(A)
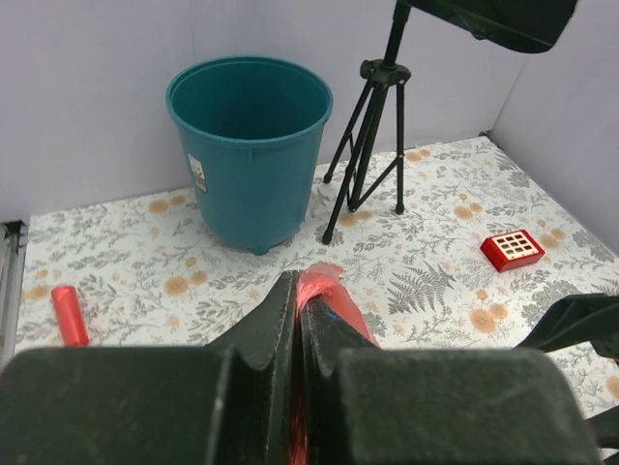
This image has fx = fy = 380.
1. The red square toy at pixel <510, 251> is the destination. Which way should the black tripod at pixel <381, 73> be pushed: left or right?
right
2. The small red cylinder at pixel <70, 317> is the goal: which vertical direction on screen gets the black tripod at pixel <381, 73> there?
down
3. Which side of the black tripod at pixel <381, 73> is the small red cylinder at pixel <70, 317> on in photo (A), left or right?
left
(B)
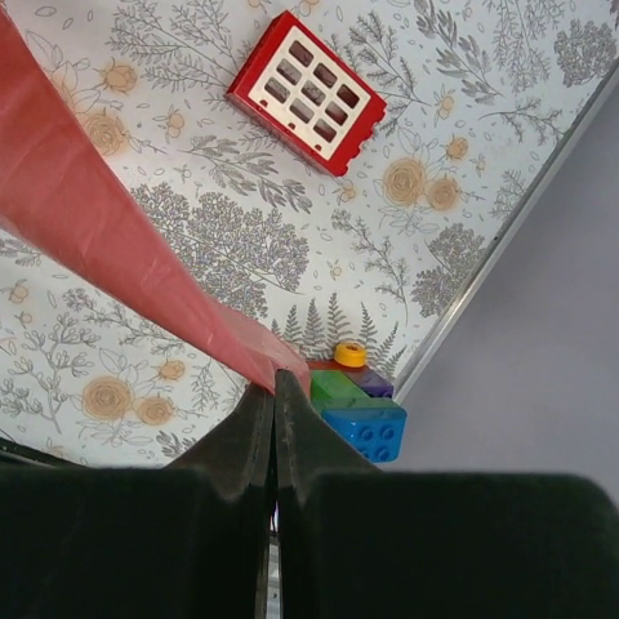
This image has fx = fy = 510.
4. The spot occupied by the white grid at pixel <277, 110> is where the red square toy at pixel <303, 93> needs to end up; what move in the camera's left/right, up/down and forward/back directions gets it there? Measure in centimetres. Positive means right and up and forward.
[-1.8, -1.2, -0.2]
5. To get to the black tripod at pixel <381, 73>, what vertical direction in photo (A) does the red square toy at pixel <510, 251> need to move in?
up
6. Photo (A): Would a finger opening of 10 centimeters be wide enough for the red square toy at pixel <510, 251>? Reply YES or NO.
YES
